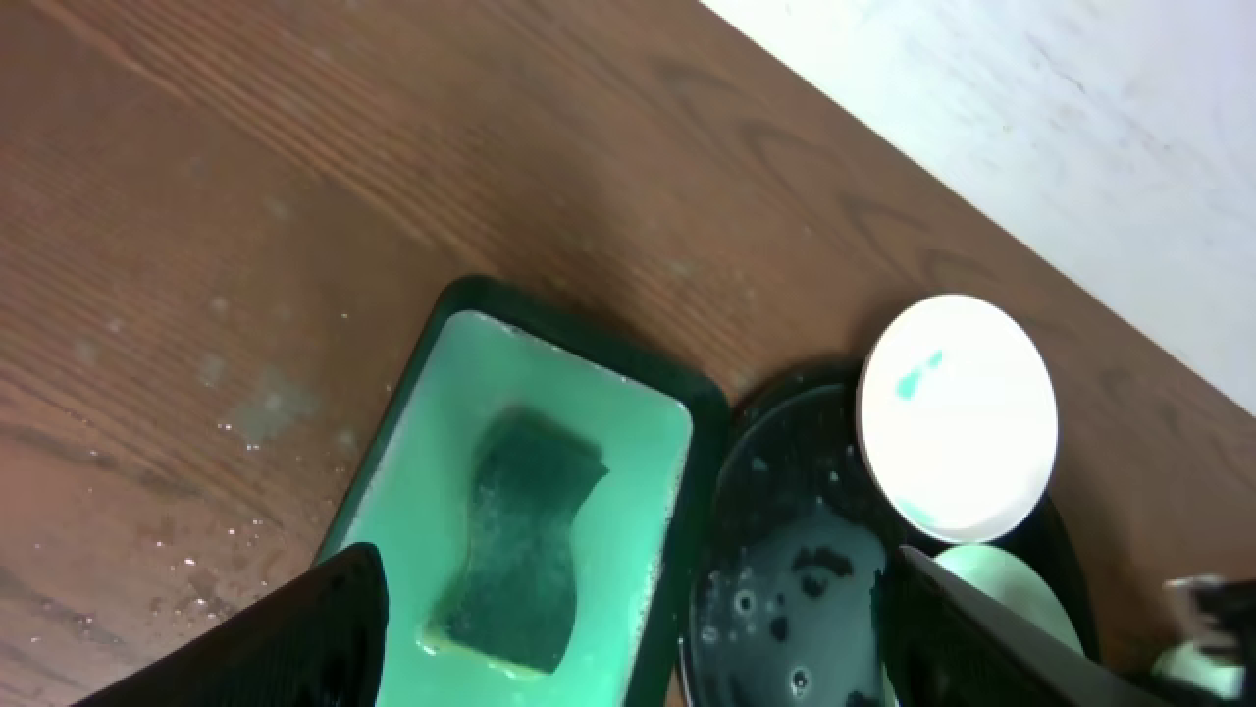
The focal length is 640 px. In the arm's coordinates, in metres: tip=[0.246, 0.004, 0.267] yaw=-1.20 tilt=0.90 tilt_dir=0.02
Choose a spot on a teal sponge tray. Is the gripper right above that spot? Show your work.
Teal sponge tray: at (534, 489)
Spot straight below the gripper: (414, 592)
Gap right in the image ~ 0.059 m
Gap up in the image ~ 0.057 m
Image right, in the arm's axes = (cos(yaw), sin(yaw)) = (cos(-1.20), sin(-1.20)) = (0.362, -0.932)
Image up, in the arm's axes = (-sin(yaw), cos(yaw)) = (0.932, 0.362)
Move = gap right * image right + gap up * image up = 0.059 * (0.362, -0.932) + 0.057 * (0.932, 0.362) = (0.074, -0.034) m
Target = tip + move = (0.246, 0.004) + (0.074, -0.034) = (0.320, -0.030) m
Distance to move = sqrt(0.074**2 + (-0.034)**2) = 0.081 m
Lined up (within 0.02 m)? 0.081 >= 0.02, so no
